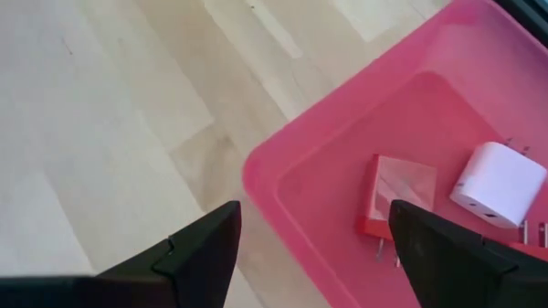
<question>If the left and right halves of the photo were swapped, would the white plug block at (500, 182) end up in the left half?</question>
<answer>Yes.</answer>
<question>If this photo were printed on thin paper, held up to a light and viewed from the back, on which side would the metal prong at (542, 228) be: left or right?</question>
<answer>Left.</answer>
<question>To push the metal prong off the nearer of the photo's left and right edges, which side of it do I poke, left or right?</question>
<answer>Left.</answer>
<question>If the goal is to get the white plug block at (500, 182) farther from the photo's vertical midline, should I tap its left or right side?</question>
<answer>Left.</answer>
